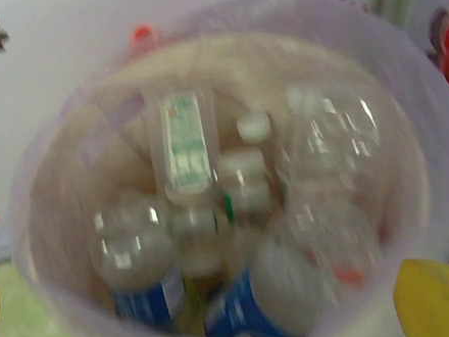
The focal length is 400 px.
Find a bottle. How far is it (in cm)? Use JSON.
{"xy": [134, 253], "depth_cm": 26.3}
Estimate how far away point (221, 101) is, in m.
0.411
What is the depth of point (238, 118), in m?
0.421
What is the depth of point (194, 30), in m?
0.361
